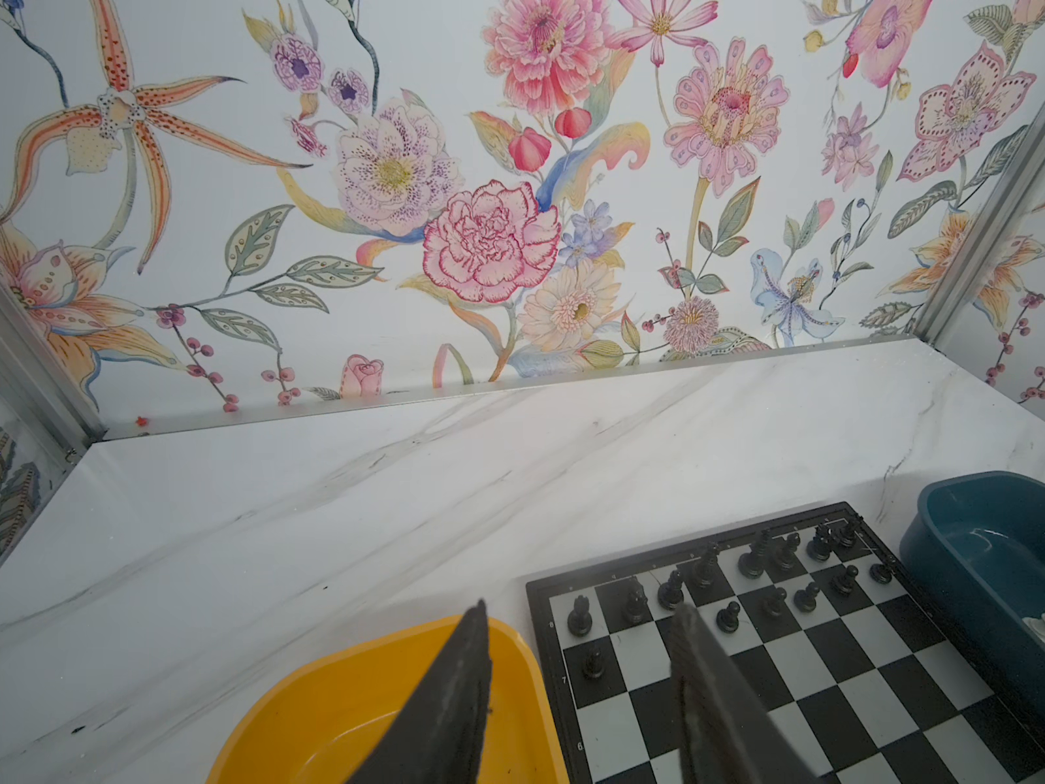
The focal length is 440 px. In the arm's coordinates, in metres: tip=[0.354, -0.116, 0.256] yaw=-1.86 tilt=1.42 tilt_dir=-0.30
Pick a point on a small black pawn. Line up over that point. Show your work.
Small black pawn: at (725, 619)
Going straight down, the gripper lands: below the image
Offset right in the image ≈ 0.127 m
Offset up in the image ≈ 0.121 m
Image right, in the arm's axes = (cos(yaw), sin(yaw)) = (cos(-1.86), sin(-1.86)) = (-0.285, -0.958)
Image up, in the arm's axes = (-sin(yaw), cos(yaw)) = (0.958, -0.285)
Move = offset right × image right + offset up × image up = 0.127 × (-0.285, -0.958) + 0.121 × (0.958, -0.285) = (0.080, -0.156) m
Target = tip + move = (0.354, -0.116) + (0.080, -0.156) = (0.434, -0.272) m
Distance to move = √(0.080² + (-0.156)²) = 0.175 m
Lined up before moving (within 0.02 m)? 0.175 ≥ 0.02, so no
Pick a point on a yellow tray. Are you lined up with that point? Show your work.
Yellow tray: at (320, 720)
Going straight down, the gripper lands: below the image
Offset right in the image ≈ -0.135 m
Offset up in the image ≈ 0.057 m
Image right, in the arm's axes = (cos(yaw), sin(yaw)) = (cos(-1.86), sin(-1.86)) = (-0.285, -0.958)
Image up, in the arm's axes = (-sin(yaw), cos(yaw)) = (0.958, -0.285)
Move = offset right × image right + offset up × image up = -0.135 × (-0.285, -0.958) + 0.057 × (0.958, -0.285) = (0.093, 0.113) m
Target = tip + move = (0.354, -0.116) + (0.093, 0.113) = (0.447, -0.003) m
Distance to move = √(0.093² + 0.113²) = 0.146 m
Lined up (within 0.02 m)? 0.146 ≥ 0.02, so no
